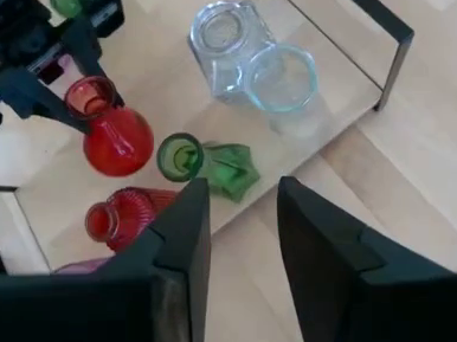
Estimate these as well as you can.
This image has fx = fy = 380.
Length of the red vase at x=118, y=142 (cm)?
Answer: 8.6 cm
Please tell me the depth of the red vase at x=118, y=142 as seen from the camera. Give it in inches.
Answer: 12.0 in
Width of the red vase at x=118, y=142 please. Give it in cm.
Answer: 4.5 cm
